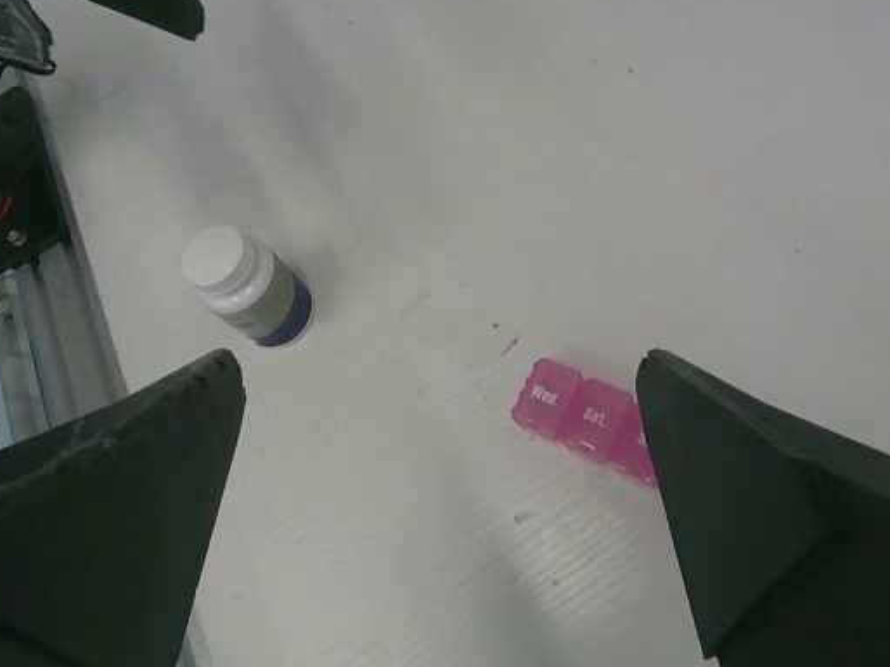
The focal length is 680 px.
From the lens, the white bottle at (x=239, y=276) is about 37.4 centimetres away.
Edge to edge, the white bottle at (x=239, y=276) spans 4.7 centimetres.
